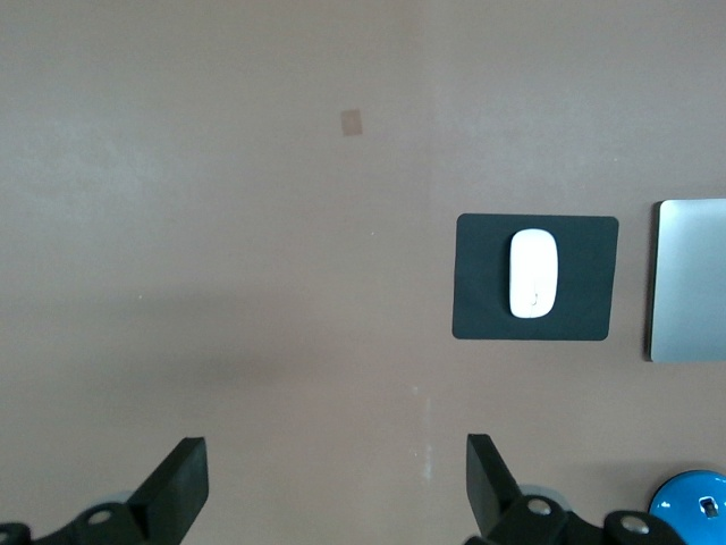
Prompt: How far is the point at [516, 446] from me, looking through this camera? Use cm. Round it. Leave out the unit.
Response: 60

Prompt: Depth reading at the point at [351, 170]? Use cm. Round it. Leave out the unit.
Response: 54

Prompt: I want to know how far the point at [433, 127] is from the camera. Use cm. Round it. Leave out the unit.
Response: 53

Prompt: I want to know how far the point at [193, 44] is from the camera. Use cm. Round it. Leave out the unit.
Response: 52

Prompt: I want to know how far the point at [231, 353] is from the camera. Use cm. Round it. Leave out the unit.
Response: 57

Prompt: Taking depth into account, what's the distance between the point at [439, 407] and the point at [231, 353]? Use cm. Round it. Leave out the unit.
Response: 28

